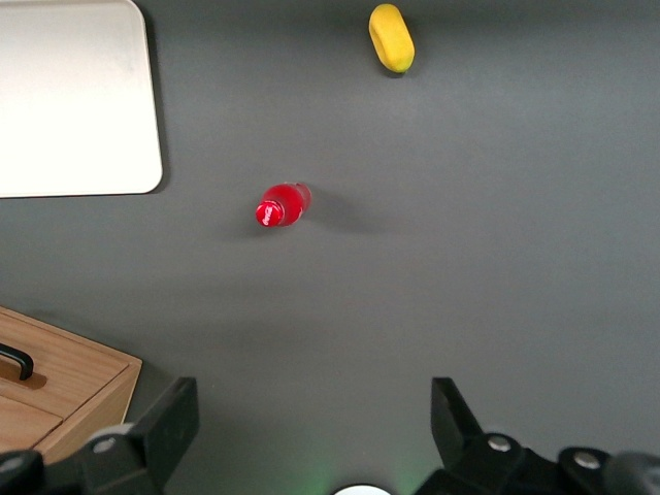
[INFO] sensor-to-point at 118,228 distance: 0.61 metres.
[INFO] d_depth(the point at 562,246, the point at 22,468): 0.52 metres.
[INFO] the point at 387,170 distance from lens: 0.59 metres.
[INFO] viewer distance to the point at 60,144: 0.58 metres.
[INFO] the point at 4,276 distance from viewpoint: 0.63 metres.
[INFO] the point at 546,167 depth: 0.58 metres.
